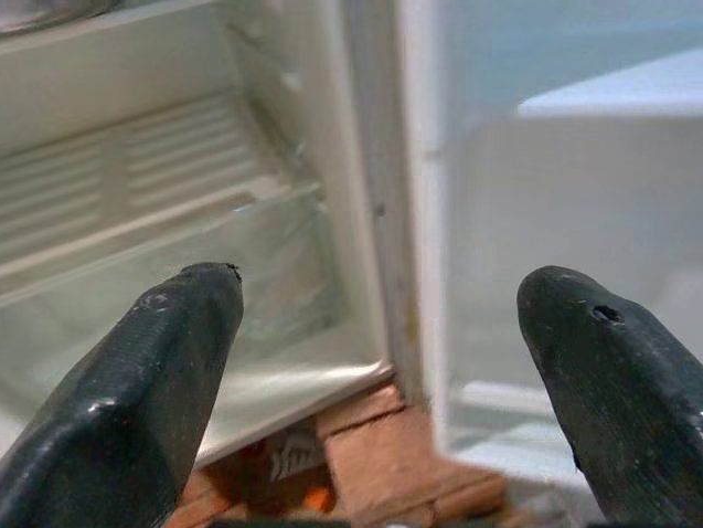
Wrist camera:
larger camera distance the surface at (461,91) or the surface at (331,143):
surface at (331,143)
larger camera distance the surface at (294,375) or the surface at (568,326):
surface at (294,375)
larger camera distance the surface at (148,366) or the surface at (87,255):
surface at (87,255)
the surface at (448,441) depth estimate (millimeters):
404
